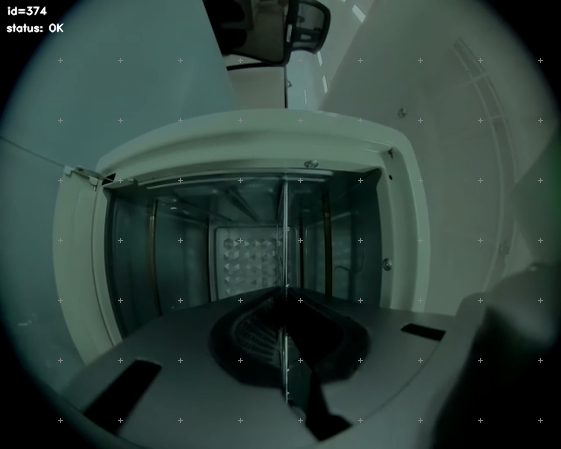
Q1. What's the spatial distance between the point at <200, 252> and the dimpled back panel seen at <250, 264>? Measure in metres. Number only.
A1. 0.114

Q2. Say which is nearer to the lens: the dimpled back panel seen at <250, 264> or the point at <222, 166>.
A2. point at <222, 166>

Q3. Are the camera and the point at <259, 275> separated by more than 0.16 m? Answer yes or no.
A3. Yes

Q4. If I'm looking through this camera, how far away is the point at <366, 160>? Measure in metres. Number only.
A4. 0.063

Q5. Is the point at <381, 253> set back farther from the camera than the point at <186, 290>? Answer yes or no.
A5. No

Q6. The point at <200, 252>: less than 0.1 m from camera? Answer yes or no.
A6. No

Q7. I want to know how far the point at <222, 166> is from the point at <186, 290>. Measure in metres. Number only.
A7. 0.240

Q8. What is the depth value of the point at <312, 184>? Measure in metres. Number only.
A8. 0.106

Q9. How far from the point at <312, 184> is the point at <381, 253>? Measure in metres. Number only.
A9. 0.072

